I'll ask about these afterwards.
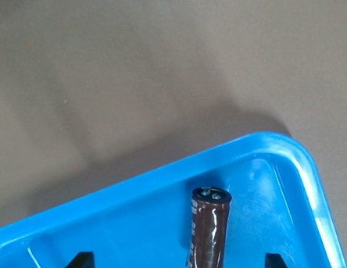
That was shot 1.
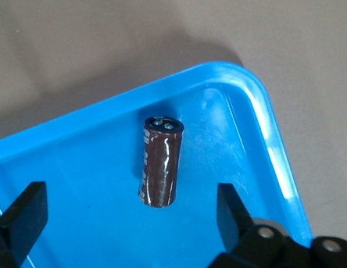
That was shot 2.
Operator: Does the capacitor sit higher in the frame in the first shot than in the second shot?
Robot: no
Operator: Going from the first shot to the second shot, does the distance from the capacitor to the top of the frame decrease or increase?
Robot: decrease
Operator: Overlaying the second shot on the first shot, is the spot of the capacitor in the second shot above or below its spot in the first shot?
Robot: above
